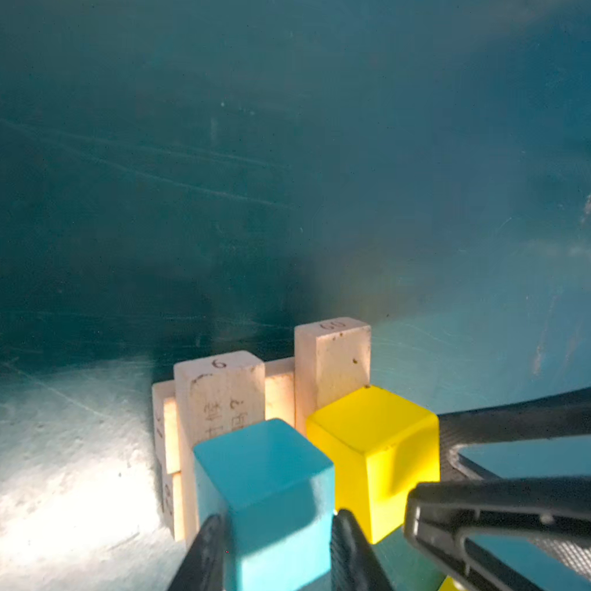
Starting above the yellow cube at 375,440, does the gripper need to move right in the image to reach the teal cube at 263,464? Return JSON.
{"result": "no"}
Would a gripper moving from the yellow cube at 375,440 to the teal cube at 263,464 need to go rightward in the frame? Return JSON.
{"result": "no"}
